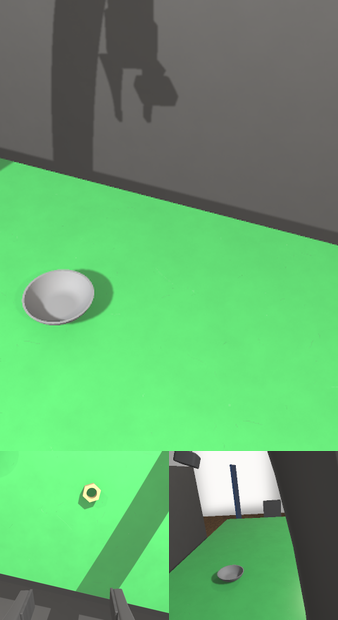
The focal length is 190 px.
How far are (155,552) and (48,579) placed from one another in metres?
0.26

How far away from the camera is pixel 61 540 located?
0.42 m

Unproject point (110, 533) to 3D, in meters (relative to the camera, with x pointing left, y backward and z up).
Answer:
(-0.057, -0.417, 0.004)

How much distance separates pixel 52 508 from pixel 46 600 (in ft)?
1.53

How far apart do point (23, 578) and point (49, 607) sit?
0.30 metres

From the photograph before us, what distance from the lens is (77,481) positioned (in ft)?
1.23

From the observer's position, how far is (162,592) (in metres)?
0.48

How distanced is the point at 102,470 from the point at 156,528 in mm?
175

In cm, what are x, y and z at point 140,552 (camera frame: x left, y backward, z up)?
(-12.9, -43.7, -4.0)

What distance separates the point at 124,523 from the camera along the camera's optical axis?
410 millimetres

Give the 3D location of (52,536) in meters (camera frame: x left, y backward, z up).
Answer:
(0.070, -0.416, -0.001)

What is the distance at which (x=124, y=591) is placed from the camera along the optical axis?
477 mm

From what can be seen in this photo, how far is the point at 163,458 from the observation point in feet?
1.19

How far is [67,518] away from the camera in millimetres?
401

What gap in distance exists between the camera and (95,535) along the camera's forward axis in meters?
0.42

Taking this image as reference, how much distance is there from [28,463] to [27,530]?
13.6 centimetres

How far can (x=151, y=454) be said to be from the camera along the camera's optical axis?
0.36 m
